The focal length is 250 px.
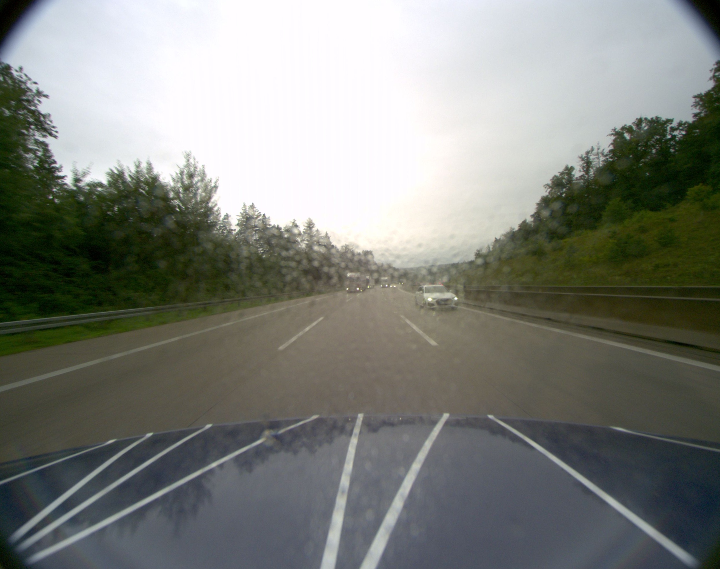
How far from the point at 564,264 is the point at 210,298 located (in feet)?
180

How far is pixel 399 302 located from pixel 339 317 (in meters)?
10.7

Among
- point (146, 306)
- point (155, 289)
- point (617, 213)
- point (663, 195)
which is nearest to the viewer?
point (146, 306)

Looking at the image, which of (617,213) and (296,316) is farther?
(617,213)

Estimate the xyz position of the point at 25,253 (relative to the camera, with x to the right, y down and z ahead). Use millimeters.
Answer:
(-16539, -1676, 12462)

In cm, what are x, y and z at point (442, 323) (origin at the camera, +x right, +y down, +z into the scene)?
(341, 150, 1063)

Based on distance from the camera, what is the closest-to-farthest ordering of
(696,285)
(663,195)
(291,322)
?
(291,322), (696,285), (663,195)

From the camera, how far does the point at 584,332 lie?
25.5 feet

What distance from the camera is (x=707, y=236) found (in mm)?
27218

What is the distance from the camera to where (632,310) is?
6518 millimetres

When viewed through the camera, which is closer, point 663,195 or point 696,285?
point 696,285

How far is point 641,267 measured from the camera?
29.6 meters

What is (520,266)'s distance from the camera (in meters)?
62.6

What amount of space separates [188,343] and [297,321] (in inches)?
186

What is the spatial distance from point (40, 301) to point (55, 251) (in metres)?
2.41

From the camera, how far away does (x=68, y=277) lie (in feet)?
43.3

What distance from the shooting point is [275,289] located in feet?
117

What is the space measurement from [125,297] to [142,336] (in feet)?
22.8

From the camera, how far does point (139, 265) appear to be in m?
16.8

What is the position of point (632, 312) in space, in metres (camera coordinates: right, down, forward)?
(6.94, 0.64, 6.48)

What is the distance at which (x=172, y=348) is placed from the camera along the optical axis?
7.20m

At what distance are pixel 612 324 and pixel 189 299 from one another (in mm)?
22134

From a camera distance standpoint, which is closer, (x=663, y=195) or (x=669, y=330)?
(x=669, y=330)
